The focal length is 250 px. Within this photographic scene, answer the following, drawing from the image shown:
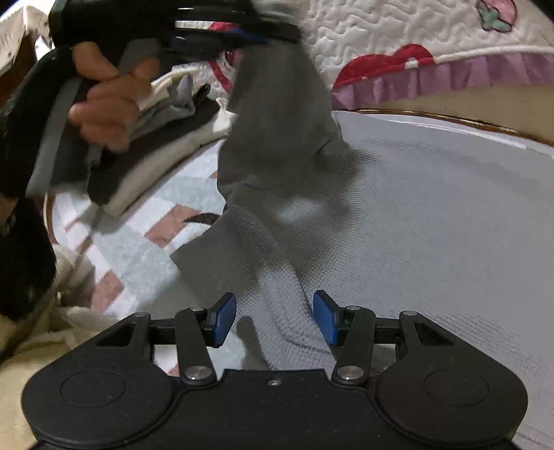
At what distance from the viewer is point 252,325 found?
0.555 ft

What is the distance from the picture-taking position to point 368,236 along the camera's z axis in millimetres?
197

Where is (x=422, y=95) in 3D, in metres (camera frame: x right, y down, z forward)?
(0.242, -0.234, 0.316)

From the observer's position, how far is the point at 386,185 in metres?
0.23

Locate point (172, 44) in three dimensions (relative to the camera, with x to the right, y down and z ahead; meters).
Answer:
(-0.072, -0.140, 0.133)

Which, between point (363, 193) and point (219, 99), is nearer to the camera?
point (363, 193)

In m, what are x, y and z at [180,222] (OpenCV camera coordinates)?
(-0.121, -0.023, 0.319)

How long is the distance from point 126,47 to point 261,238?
0.18 m

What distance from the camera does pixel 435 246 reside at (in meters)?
0.17

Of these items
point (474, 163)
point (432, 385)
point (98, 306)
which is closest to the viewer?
point (432, 385)

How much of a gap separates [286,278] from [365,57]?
0.39m

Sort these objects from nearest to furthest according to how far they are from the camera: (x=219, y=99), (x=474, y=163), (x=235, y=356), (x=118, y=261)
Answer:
(x=235, y=356), (x=474, y=163), (x=118, y=261), (x=219, y=99)

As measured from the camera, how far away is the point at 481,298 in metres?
0.13

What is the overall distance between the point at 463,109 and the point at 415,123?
95mm

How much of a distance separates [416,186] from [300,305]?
16.2 centimetres

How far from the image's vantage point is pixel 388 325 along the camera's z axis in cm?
8.4

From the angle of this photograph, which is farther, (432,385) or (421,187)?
(421,187)

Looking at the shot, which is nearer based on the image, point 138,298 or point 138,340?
point 138,340

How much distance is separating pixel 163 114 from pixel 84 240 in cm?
29.9

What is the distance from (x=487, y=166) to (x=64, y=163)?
0.39 meters

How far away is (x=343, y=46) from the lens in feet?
1.10

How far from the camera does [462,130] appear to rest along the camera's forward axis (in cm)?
27.2

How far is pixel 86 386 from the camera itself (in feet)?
0.14
